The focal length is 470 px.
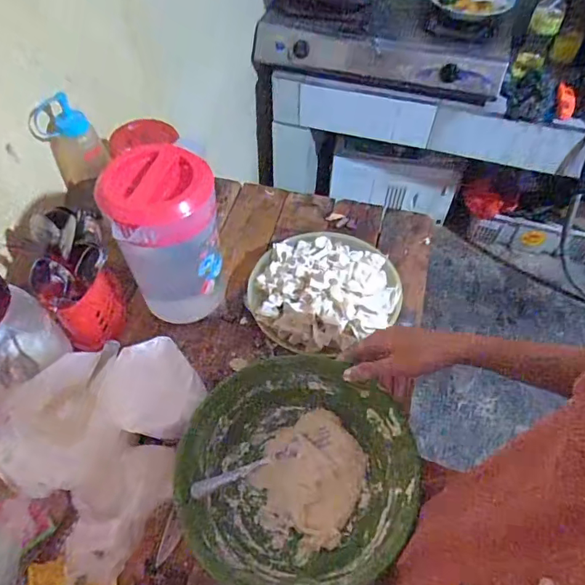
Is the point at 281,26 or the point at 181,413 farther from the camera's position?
the point at 281,26

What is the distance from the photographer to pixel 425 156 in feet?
5.194

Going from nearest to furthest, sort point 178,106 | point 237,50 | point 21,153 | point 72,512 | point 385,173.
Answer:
point 72,512, point 21,153, point 237,50, point 178,106, point 385,173

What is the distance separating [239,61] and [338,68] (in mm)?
315

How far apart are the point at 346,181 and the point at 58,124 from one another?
1.190 m

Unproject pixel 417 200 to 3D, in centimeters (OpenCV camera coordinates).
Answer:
(47.4, -34.9, 176.9)

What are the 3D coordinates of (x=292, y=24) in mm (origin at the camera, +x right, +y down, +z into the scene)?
(-1, -803, 1399)

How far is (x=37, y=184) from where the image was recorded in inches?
27.68

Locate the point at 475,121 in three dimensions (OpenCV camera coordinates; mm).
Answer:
(542, -506, 1383)

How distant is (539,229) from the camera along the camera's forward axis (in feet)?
5.774

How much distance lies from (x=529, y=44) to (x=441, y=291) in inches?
32.42

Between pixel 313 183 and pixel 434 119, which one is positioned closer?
pixel 434 119

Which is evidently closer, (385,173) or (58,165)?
(58,165)

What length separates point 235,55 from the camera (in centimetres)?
139.4

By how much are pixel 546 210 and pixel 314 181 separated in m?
0.859

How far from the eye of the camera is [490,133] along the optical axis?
1385 millimetres

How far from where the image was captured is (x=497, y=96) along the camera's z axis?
4.525 feet

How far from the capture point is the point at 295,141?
1613 millimetres

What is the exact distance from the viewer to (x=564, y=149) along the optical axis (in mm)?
1396

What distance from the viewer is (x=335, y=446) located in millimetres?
546

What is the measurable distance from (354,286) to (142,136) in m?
0.404

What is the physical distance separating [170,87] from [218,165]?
32.6 cm

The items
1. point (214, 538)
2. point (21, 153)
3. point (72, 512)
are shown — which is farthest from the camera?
point (21, 153)
